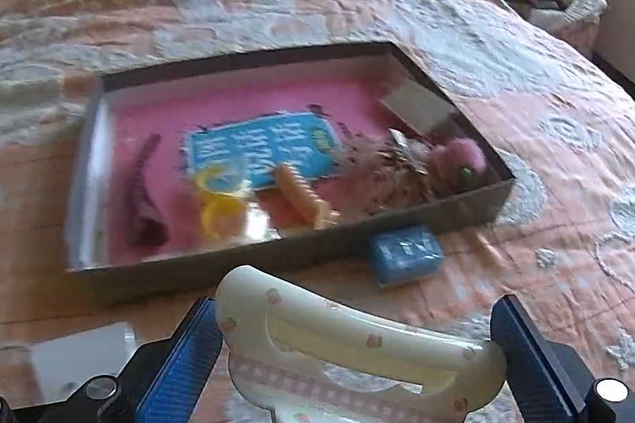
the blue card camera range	33.3 cm.
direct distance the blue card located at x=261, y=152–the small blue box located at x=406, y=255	14.6 cm.
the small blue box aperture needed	4.6 cm.
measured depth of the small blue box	25.8 cm.
